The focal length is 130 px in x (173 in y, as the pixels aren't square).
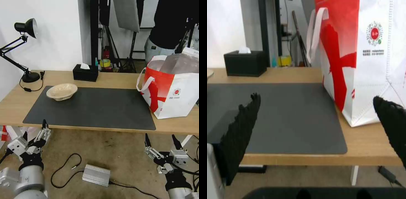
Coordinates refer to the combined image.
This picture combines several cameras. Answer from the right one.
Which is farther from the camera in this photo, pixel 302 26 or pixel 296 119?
pixel 302 26

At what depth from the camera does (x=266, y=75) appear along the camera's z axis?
778mm

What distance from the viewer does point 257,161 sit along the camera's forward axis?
341 millimetres

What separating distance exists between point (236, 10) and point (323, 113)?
775 millimetres

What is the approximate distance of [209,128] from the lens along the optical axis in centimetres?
40.6

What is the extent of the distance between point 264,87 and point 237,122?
579mm

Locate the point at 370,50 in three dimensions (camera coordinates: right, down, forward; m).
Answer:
(0.168, -0.097, 0.349)

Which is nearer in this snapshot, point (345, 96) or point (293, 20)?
point (345, 96)

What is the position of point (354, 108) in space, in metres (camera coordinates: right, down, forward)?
(0.140, 0.019, 0.387)

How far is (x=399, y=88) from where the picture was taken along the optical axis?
38.8cm

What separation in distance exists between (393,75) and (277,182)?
1.126m

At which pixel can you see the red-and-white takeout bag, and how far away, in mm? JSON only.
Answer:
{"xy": [382, 55], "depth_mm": 356}

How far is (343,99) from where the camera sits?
405mm

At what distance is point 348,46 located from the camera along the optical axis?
14.00 inches

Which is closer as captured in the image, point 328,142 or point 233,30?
point 328,142

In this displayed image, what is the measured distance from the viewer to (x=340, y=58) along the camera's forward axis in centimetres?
37.7

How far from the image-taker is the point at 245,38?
0.897 m

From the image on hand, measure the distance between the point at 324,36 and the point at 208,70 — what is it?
0.521 meters
